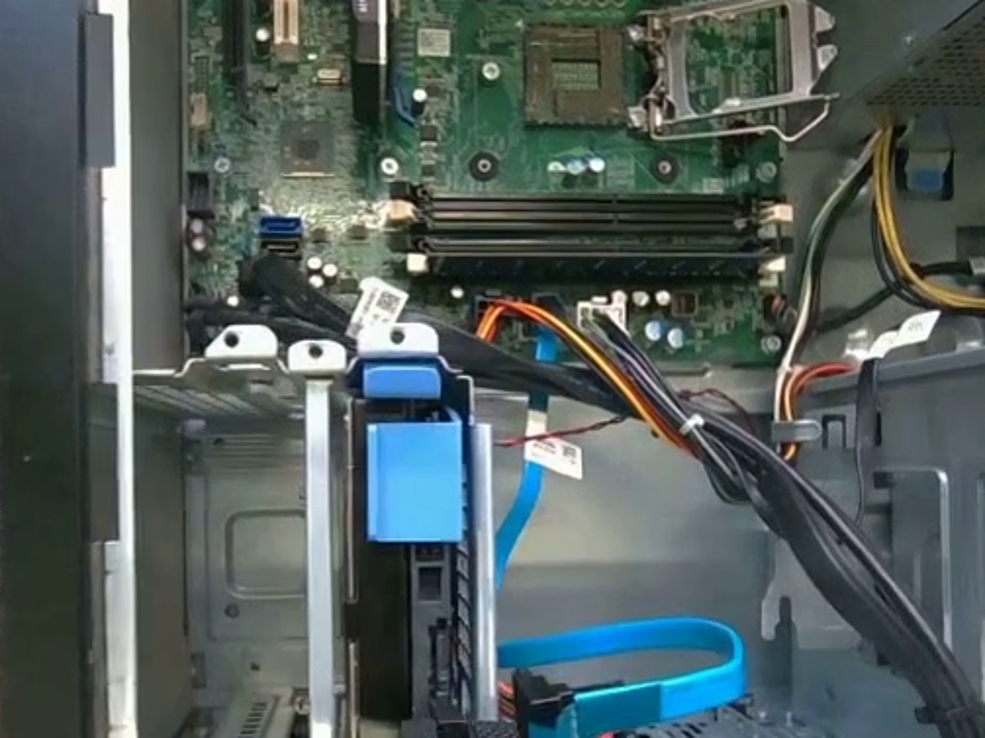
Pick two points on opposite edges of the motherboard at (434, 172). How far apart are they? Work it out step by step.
True size ≈ 24.0 cm
Opposite edges: (188, 172), (780, 172)
Apparent size = 780 − 188 = 592 px
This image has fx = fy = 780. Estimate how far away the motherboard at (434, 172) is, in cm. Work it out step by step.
Depth = focal length × true size ÷ apparent size = 780 × 24.0 ÷ 592 = 31.6 cm
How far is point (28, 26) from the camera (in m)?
0.151
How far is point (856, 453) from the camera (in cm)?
25.6
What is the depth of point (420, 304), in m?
0.310
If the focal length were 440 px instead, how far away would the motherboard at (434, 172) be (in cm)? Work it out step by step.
Depth = focal length × true size ÷ apparent size = 440 × 24.0 ÷ 592 = 17.8 cm
